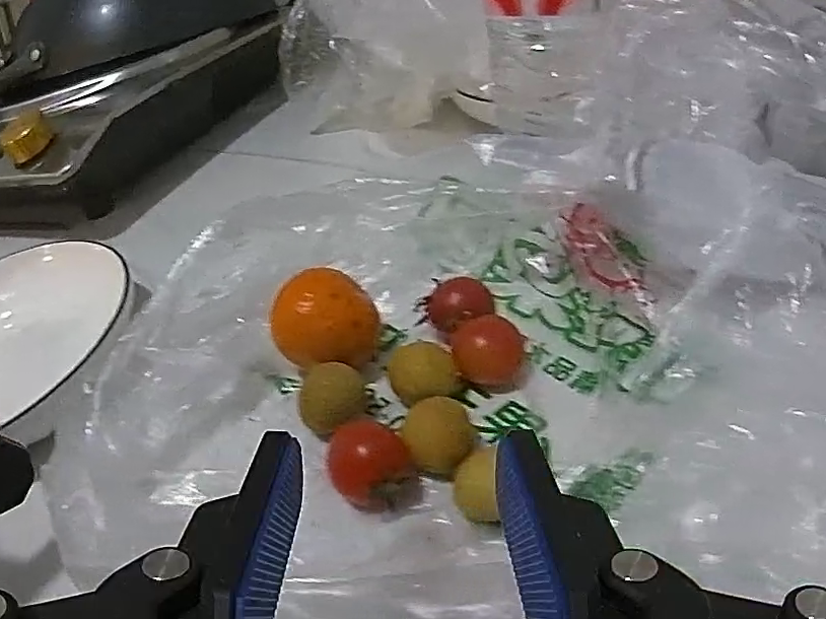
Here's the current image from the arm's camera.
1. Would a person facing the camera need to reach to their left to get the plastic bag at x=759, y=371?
Yes.
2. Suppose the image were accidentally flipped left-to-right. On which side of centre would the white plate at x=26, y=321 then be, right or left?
Right.
